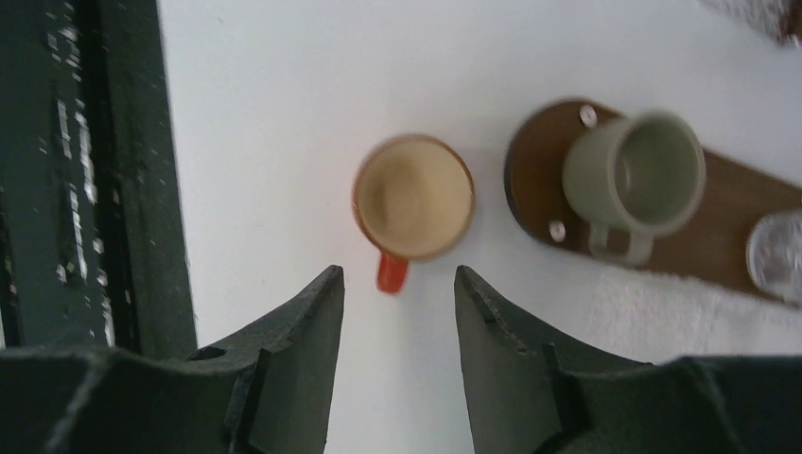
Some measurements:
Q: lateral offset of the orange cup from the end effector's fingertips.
Right by 0.8 cm.
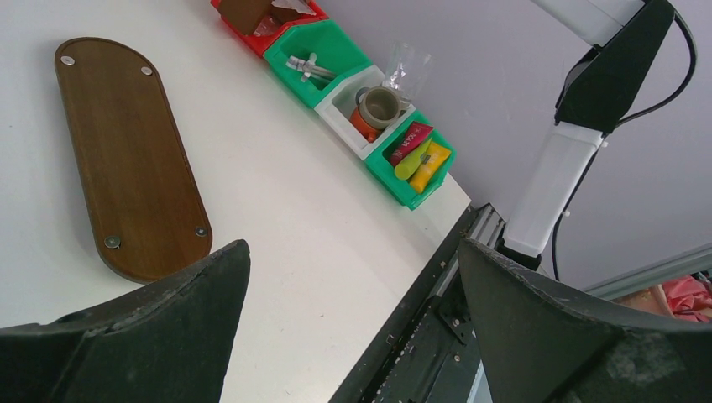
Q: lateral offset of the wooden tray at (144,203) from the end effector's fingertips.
Left by 20.7 cm.
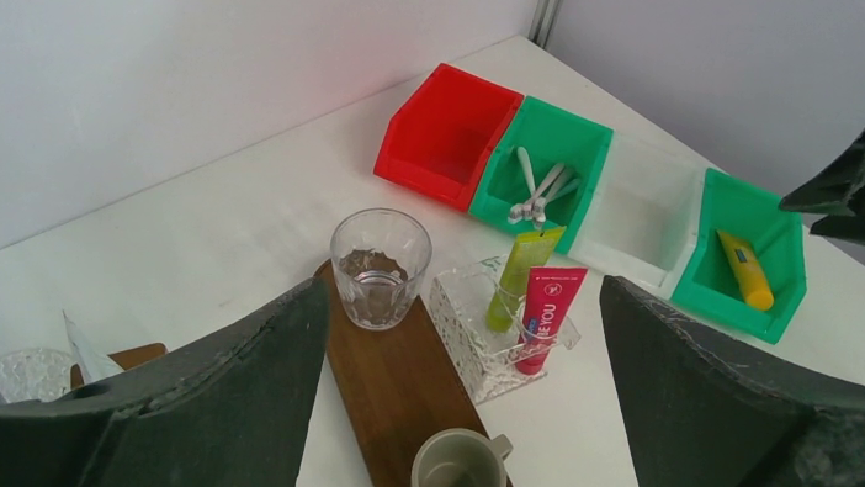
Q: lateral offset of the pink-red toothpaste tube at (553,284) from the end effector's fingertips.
Right by 6.8 cm.
